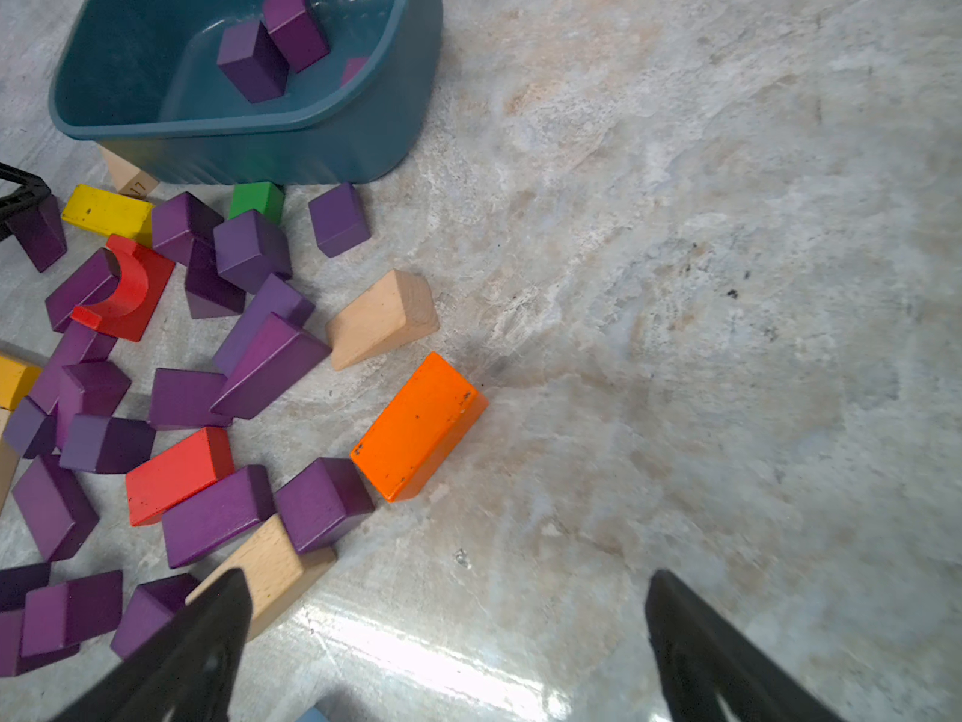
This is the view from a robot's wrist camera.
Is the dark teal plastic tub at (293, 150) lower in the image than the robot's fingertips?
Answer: No.
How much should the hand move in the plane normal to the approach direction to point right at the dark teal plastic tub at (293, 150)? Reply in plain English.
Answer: It's 9.5 centimeters left and 8.5 centimeters up.
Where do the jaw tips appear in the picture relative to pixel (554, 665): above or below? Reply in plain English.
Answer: The jaw tips appear above pixel (554, 665) in the picture.
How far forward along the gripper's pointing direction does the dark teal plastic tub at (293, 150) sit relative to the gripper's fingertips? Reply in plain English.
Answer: I'd say 19.4 centimeters.
